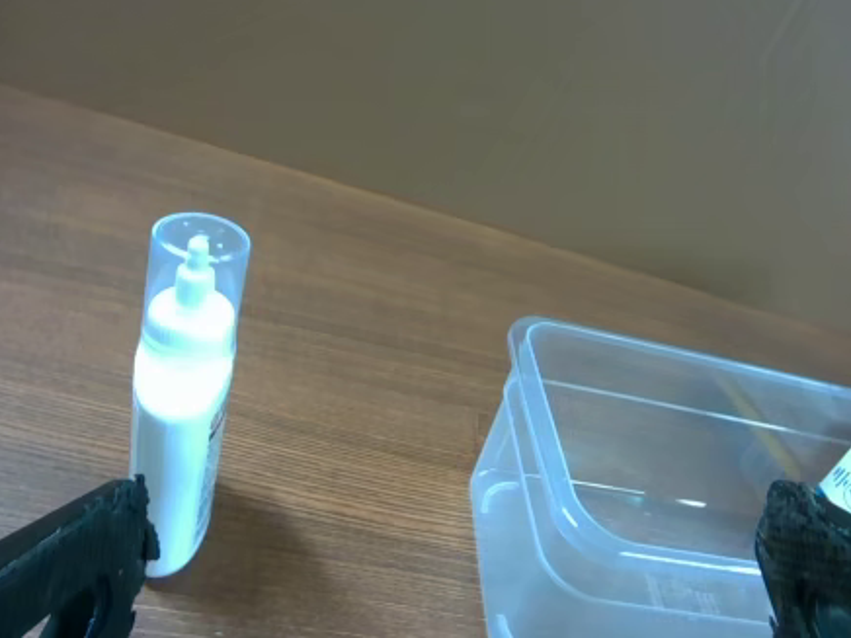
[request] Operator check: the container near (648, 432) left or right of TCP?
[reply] right
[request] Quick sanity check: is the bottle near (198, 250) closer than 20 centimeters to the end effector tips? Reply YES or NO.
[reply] YES
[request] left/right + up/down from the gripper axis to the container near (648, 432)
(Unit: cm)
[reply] right 10.4 centimeters, then down 14.9 centimeters
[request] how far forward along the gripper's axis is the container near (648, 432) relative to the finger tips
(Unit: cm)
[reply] 20.5 centimeters
